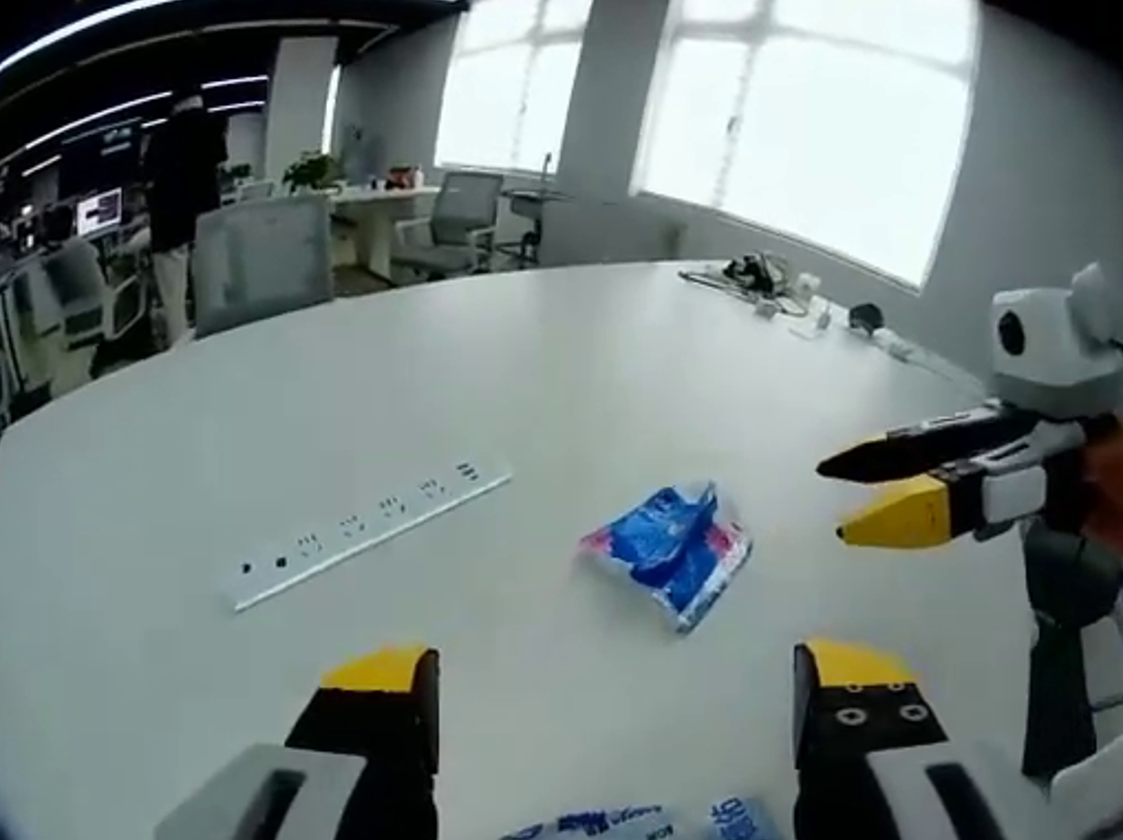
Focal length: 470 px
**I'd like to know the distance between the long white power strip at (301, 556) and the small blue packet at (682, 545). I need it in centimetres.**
About 31.3 cm apart.

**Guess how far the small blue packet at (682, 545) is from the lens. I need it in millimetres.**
I'd say 370 mm.

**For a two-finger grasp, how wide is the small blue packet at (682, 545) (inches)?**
4.2 in

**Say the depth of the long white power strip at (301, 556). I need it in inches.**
11.9 in, roughly.

